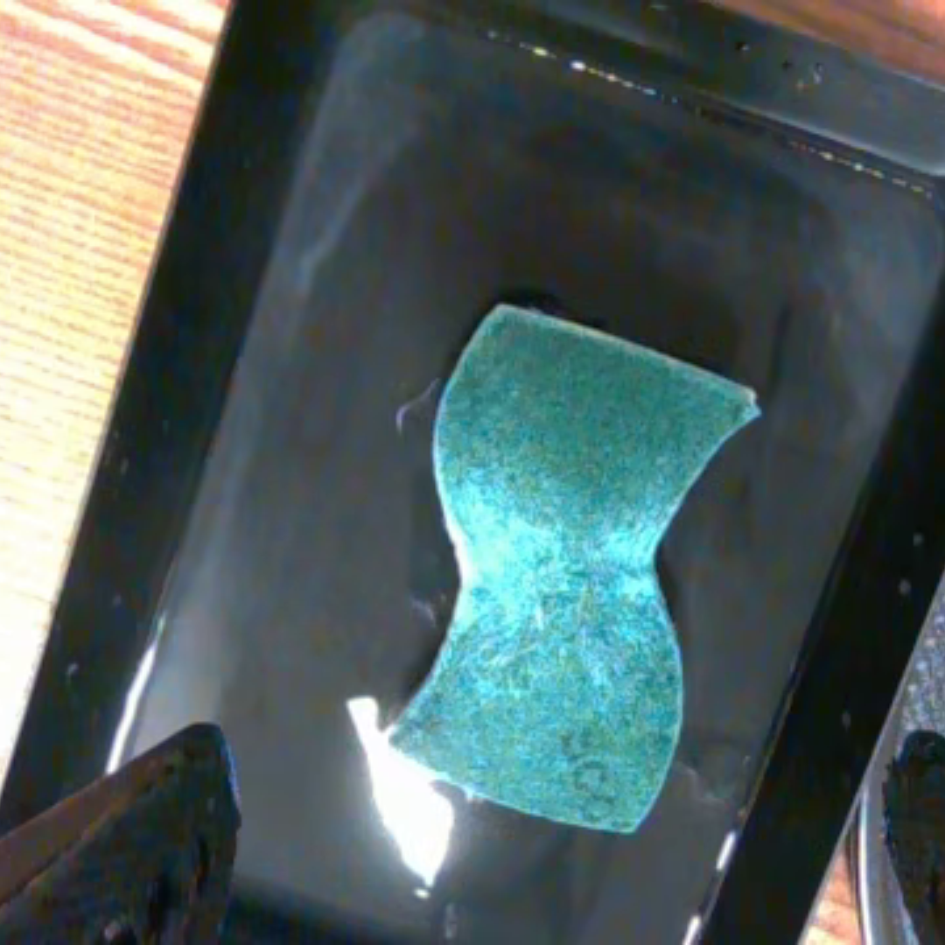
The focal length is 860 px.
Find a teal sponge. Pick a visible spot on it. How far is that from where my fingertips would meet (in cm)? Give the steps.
Where the fingertips would meet: at (554, 774), depth ≈ 9.5 cm
Teal sponge: at (563, 599), depth ≈ 20.5 cm
Forward = object depth − fingertip depth = 20.5 − 9.5 = 11.0 cm
Right of the fingertips ≈ 0.1 cm
Down from the fingertips ≈ -0.3 cm
Total distance = √(forward² + right² + down²) = √(11.0² + 0.1² + (-0.3)²) = 11.0 cm
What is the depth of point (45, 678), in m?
0.195
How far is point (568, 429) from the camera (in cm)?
20.2
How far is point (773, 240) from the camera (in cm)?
22.6
